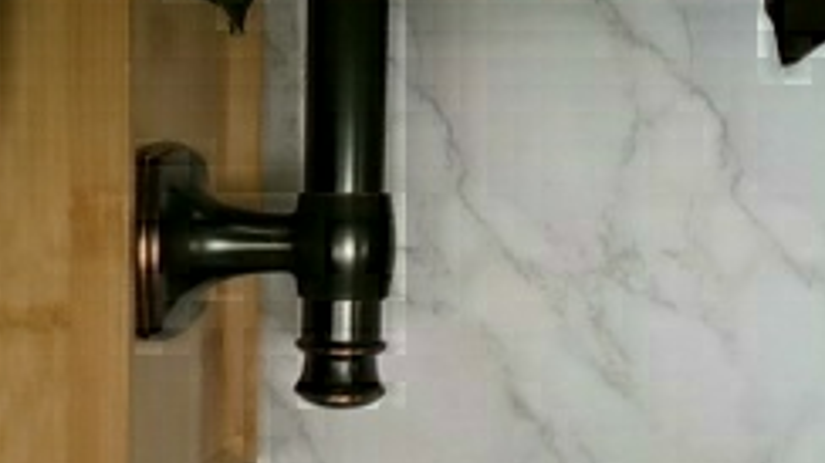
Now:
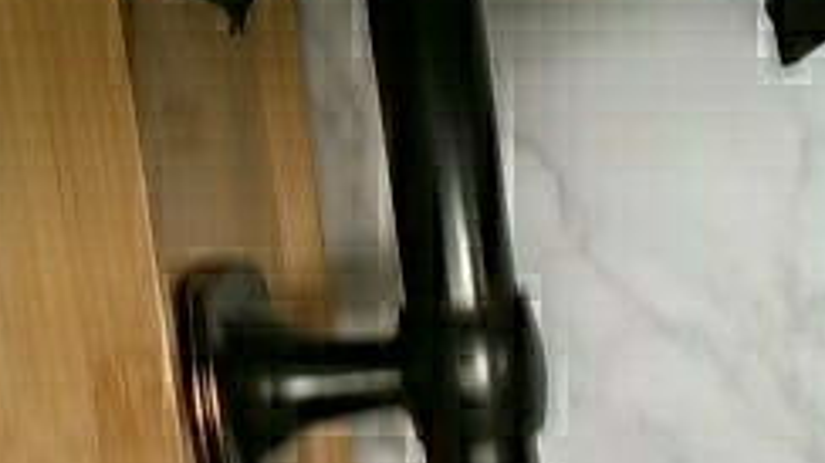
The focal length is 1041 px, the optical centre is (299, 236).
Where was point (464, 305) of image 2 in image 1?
[344, 199]
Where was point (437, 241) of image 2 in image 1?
[331, 148]
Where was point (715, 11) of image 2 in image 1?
[584, 12]
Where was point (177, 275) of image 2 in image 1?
[142, 145]
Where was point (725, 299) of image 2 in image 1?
[559, 243]
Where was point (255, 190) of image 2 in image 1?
[207, 103]
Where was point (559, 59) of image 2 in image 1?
[461, 38]
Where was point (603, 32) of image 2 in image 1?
[497, 22]
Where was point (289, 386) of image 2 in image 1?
[211, 240]
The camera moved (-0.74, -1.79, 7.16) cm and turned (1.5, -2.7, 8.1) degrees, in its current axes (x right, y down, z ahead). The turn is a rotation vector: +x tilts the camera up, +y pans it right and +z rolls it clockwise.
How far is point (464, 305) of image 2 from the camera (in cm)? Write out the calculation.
In image 1: (344, 199)
Lens distortion: small
With the camera's turn undone = (344, 199) rotated by (-1.5, 2.7, -8.1) degrees = (389, 217)
Parallax in y = 217 - 305 = -88 px
Pixels from centre = 217 - 236 = -19 px
Depth = (focal length * move down - pixels from centre * move ahead) / parallax = (1041 * (-1.79) - (-19) * 7.16) / (-88) = (-1863.39 - (-136.04)) / (-88) = -1727.35 / (-88) = 19.6 cm
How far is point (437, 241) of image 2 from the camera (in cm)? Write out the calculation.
In image 1: (331, 148)
Lens distortion: small
With the camera's turn undone = (331, 148) rotated by (-1.5, 2.7, -8.1) degrees = (369, 168)
Parallax in y = 168 - 241 = -73 px
Pixels from centre = 168 - 236 = -68 px
Depth = (focal length * move down - pixels from centre * move ahead) / parallax = (1041 * (-1.79) - (-68) * 7.16) / (-73) = (-1863.39 - (-486.88)) / (-73) = -1376.51 / (-73) = 18.9 cm
